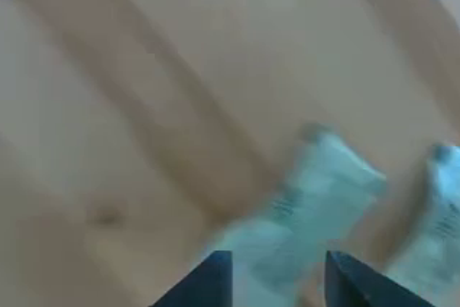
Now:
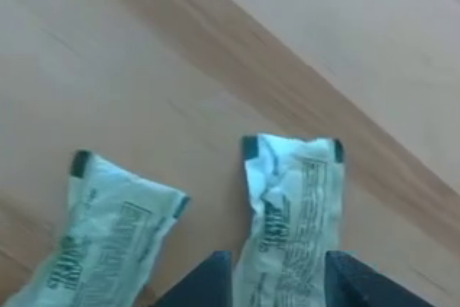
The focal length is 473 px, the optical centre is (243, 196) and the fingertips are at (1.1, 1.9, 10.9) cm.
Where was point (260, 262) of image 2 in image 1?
[426, 245]
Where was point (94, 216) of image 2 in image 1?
[317, 177]
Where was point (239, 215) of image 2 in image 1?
[418, 204]
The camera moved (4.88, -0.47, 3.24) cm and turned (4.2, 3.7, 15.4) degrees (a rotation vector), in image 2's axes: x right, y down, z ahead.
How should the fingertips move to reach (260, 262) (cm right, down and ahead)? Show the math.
Match in image 1: (426, 245)
Lens distortion: small
Corrected for the turn = (426, 245) rotated by (-4.2, -3.7, -15.4) degrees = (404, 233)
Shift in x = 404 - 260 = 144 px
Pixels from centre = 404 - 243 = 161 px
Depth = (focal length * move right - pixels from centre * move ahead) / shift = (473 * 4.88 - 161 * 3.24) / 144 = (2308.24 - 521.64) / 144 = 1786.6 / 144 = 12.4 cm
Right of the camera = (x - centre x) * depth / focal length = (260 - 243) * 12.4 / 473 = 0.4 cm
Down from the camera = (y - centre y) * depth / focal length = (262 - 196) * 12.4 / 473 = 1.7 cm
Offset = (right, down, depth) - fingertips = (0.4, 1.7, 12.4) - (1.1, 1.9, 10.9) = (-0.7, -0.2, 1.5) cm
Between the fingers? maybe
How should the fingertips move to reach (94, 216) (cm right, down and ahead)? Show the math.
Match in image 1: (317, 177)
Lens distortion: small
Corrected for the turn = (317, 177) rotated by (-4.2, -3.7, -15.4) degrees = (283, 197)
Shift in x = 283 - 94 = 189 px
Pixels from centre = 283 - 243 = 40 px
Depth = (focal length * move right - pixels from centre * move ahead) / shift = (473 * 4.88 - 40 * 3.24) / 189 = (2308.24 - 129.6) / 189 = 2178.64 / 189 = 11.5 cm
Right of the camera = (x - centre x) * depth / focal length = (94 - 243) * 11.5 / 473 = -3.6 cm
Down from the camera = (y - centre y) * depth / focal length = (216 - 196) * 11.5 / 473 = 0.5 cm
Offset = (right, down, depth) - fingertips = (-3.6, 0.5, 11.5) - (1.1, 1.9, 10.9) = (-4.7, -1.4, 0.6) cm
Between the fingers? maybe
